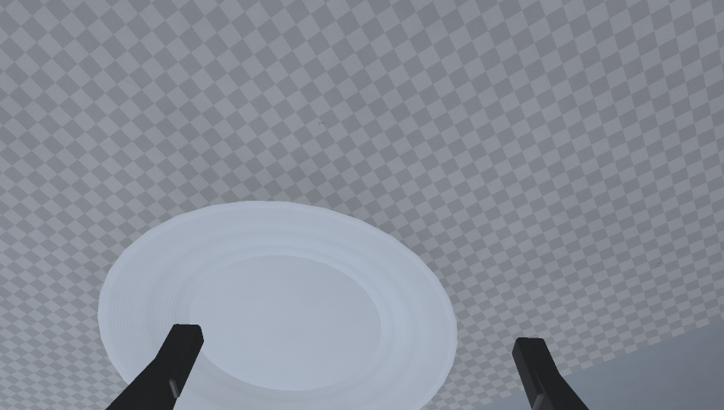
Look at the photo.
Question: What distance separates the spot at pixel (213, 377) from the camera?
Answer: 305 mm

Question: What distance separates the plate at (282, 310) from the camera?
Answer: 275 mm

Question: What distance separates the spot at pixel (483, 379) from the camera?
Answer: 320 mm

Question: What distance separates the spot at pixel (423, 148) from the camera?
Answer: 220 mm

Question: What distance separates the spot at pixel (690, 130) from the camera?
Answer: 217 mm

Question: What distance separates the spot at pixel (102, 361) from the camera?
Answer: 305 mm

